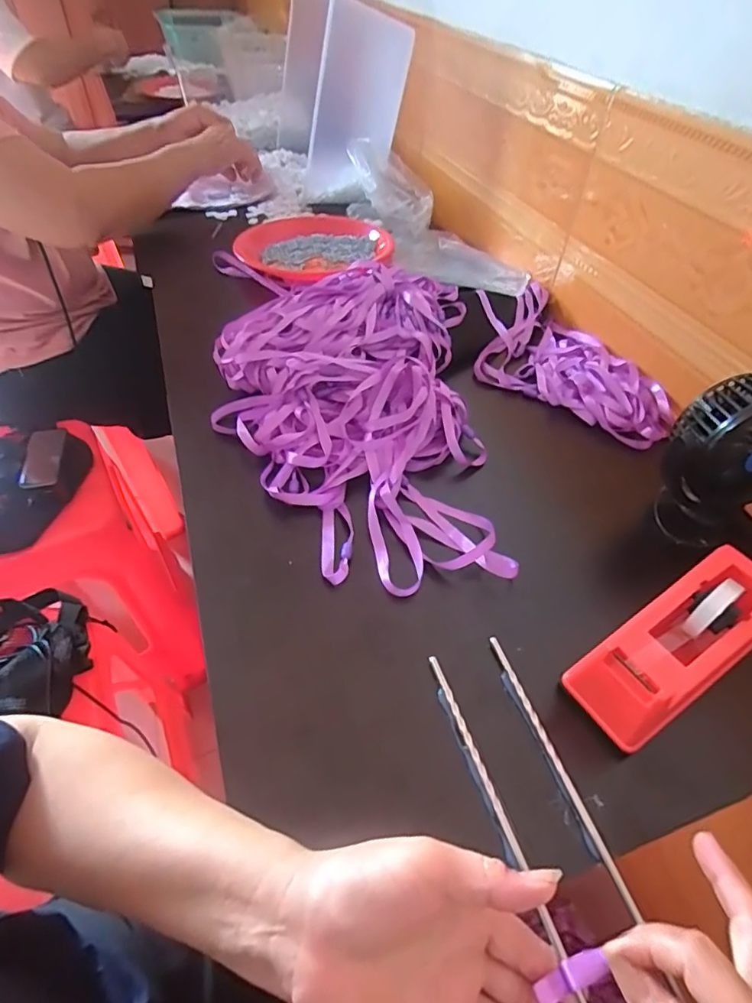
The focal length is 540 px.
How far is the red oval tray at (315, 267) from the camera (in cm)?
82.4
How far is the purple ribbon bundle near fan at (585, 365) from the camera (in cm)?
62.7
